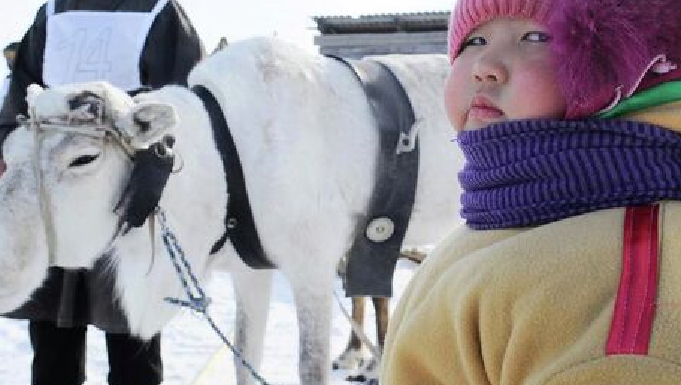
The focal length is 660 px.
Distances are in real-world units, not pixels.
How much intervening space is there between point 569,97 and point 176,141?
1.99 meters

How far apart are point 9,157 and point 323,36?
1096cm

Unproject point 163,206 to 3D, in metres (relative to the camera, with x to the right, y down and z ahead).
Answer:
(-0.68, 0.05, 2.55)

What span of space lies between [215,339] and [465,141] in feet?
14.7

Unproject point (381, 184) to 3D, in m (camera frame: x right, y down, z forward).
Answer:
(0.18, -0.04, 2.90)

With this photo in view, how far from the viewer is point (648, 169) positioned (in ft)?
2.63

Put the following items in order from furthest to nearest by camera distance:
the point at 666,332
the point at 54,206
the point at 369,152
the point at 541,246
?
the point at 369,152, the point at 54,206, the point at 541,246, the point at 666,332

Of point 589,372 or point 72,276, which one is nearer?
point 589,372

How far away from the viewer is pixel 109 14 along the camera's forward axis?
319 cm

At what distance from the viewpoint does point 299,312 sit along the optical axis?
2.76 metres

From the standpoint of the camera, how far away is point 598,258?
0.72 metres

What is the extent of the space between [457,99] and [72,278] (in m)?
2.68

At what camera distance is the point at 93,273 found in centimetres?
310

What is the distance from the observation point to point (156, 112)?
2363 millimetres

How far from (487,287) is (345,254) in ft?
7.35

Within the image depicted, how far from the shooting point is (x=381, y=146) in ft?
9.55

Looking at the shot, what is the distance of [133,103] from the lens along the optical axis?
2554 mm

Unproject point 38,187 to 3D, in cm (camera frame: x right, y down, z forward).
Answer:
(-104, -2, 231)

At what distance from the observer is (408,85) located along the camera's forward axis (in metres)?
3.23

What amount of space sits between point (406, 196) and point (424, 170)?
22cm

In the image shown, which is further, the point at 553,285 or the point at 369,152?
the point at 369,152

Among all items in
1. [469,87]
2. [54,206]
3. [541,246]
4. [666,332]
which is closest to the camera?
[666,332]

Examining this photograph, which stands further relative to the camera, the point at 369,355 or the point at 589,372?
the point at 369,355
